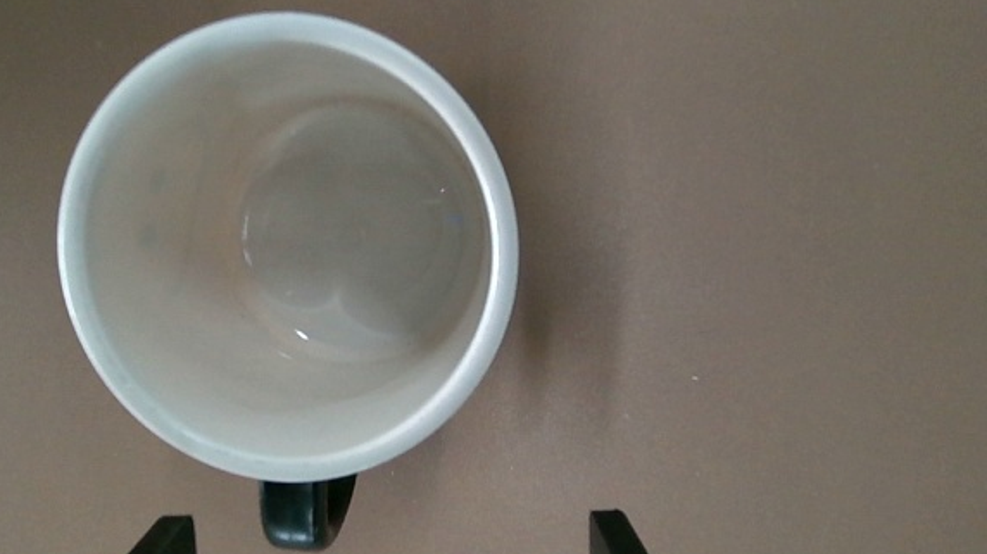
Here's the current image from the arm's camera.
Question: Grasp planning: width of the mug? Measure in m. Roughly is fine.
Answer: 0.10 metres.

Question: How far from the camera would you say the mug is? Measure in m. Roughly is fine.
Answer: 0.22 metres.

